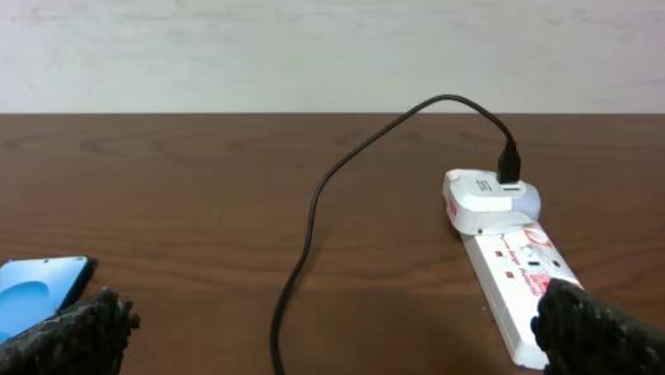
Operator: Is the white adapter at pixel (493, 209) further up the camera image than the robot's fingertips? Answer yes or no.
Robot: Yes.
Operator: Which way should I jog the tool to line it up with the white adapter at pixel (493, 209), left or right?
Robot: right
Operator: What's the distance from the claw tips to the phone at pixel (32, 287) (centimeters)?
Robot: 32.1
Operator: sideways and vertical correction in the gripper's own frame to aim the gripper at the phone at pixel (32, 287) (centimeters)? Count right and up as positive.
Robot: [-22.5, -14.0]
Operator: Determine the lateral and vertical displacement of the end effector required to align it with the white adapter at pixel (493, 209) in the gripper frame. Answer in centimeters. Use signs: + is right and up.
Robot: [13.4, -8.8]
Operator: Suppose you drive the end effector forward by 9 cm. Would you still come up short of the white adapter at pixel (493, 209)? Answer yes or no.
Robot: Yes.
